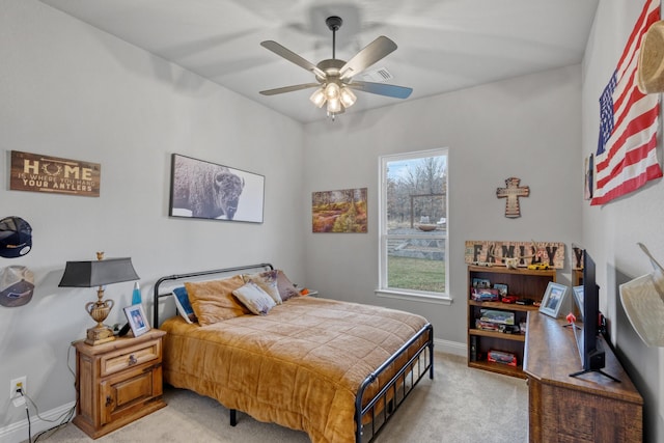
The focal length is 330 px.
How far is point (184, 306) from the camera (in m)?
2.973
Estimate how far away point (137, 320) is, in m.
2.572
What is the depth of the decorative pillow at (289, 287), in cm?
384.8
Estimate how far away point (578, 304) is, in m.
2.482
